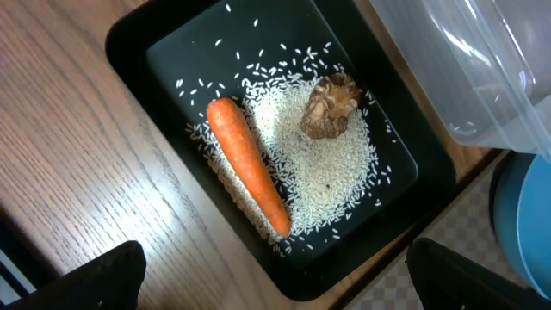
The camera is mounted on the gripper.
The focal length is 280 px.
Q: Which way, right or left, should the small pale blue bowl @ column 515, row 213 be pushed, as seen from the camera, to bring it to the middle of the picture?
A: left
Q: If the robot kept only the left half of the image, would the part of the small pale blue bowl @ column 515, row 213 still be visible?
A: no
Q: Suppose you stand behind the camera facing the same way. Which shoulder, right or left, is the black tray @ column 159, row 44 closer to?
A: left
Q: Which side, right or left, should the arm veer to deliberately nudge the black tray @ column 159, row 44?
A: left
